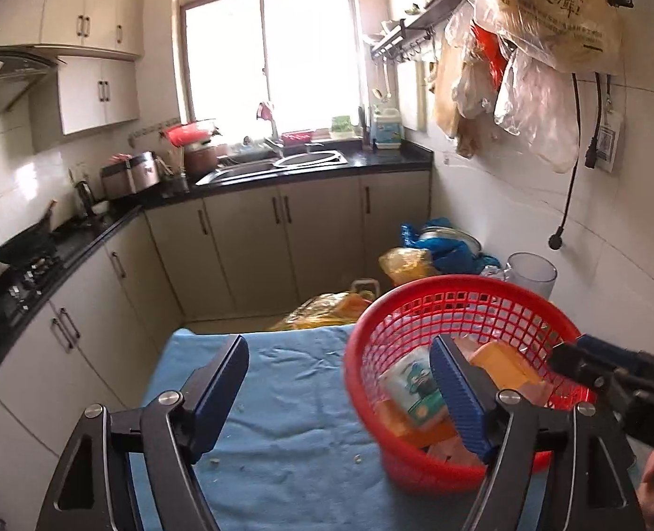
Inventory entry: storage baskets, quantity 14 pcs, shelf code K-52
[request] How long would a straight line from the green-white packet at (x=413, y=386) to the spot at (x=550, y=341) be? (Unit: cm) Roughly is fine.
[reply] approx. 14 centimetres
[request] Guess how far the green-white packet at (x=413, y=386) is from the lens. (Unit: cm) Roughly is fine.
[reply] approx. 22 centimetres
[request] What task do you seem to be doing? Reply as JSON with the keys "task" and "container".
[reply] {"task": "putting packaged items into a basket or taking them out", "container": "red plastic basket"}
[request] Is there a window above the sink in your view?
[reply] Yes, there is a bright window above the sink.
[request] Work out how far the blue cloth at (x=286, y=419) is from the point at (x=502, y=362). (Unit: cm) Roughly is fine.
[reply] approx. 27 centimetres
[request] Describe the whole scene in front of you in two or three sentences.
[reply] I'm in a kitchen with pale cabinets, a dark countertop and a sink under a bright window. In front of me is a surface covered in blue cloth, with a red plastic basket holding several packaged items. Plastic bags hang on the tiled wall to the right, and black gripper jaws show at the bottom of the view.
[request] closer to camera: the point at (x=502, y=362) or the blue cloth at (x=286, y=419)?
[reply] the point at (x=502, y=362)
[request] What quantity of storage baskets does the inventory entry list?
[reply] The entry lists 14 pcs of storage baskets.
